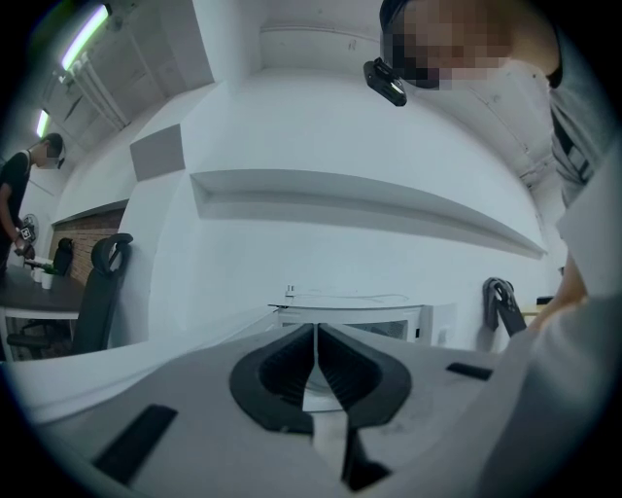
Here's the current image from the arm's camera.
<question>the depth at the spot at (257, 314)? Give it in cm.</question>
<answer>53.5 centimeters</answer>
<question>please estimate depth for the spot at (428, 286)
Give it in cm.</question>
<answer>60.8 centimeters</answer>
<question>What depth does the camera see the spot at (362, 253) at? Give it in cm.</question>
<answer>62.5 centimeters</answer>
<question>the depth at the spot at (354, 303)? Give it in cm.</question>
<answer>56.7 centimeters</answer>
